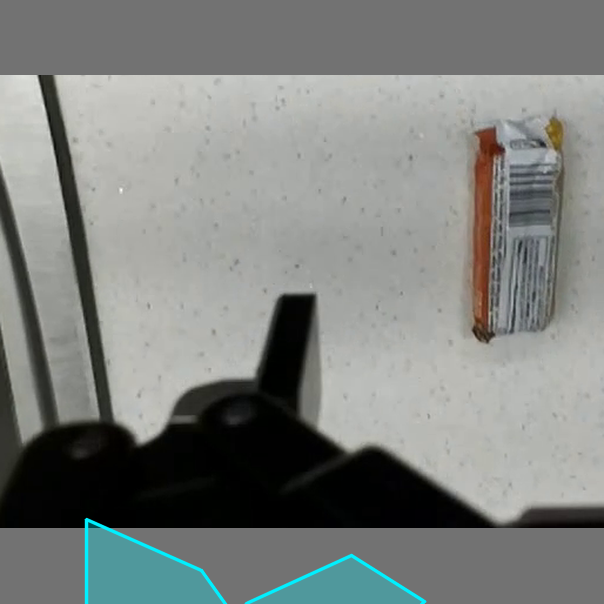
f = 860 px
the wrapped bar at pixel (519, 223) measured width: 4.4 centimetres.
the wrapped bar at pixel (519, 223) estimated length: 10.9 centimetres.
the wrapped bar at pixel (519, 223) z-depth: 43.0 centimetres.
